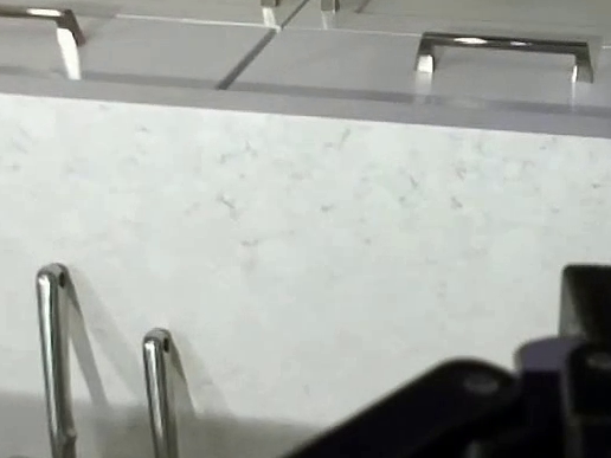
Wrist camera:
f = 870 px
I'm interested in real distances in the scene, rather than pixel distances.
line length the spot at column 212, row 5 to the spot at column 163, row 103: 30.0 centimetres
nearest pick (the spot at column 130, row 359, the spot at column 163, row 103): The spot at column 163, row 103
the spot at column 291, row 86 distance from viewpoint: 67.7 centimetres
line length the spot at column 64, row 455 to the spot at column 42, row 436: 7.2 centimetres
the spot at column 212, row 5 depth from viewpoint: 89.5 centimetres
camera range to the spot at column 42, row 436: 83.4 centimetres
